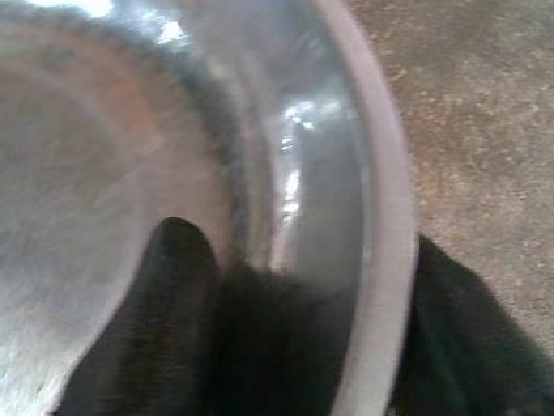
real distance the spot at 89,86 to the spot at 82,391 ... 3.4 inches
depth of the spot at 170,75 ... 5.0 inches
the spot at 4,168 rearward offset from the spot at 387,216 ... 1.4 inches
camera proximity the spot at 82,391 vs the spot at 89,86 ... the spot at 82,391
